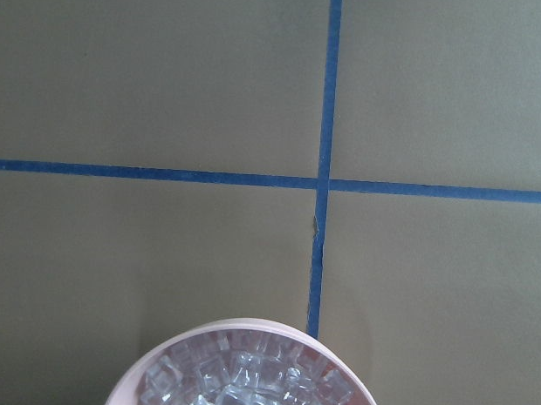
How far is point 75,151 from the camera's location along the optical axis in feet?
1.194

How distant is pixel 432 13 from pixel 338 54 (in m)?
0.087

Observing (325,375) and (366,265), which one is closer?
(325,375)

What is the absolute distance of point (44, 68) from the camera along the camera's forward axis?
0.364m

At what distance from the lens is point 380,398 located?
1.166 feet

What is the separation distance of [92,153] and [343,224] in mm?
233

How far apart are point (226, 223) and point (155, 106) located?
0.122 metres

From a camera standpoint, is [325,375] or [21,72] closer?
[325,375]

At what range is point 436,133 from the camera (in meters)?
0.347

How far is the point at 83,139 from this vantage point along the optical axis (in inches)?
14.30

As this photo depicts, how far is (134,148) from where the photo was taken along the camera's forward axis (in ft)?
1.184

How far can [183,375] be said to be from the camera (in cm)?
30.1

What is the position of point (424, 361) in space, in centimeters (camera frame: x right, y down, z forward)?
(13.5, 14.0, 35.3)

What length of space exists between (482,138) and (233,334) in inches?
10.34

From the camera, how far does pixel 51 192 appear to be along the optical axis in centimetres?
36.6

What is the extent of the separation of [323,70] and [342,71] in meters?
0.017

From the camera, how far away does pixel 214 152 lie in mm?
357

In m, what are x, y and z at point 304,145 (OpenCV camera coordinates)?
(0.030, -0.050, 0.353)

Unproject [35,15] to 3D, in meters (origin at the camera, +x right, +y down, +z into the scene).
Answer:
(-0.212, -0.169, 0.363)

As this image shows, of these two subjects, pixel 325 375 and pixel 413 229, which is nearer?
pixel 325 375

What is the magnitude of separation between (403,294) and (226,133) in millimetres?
210
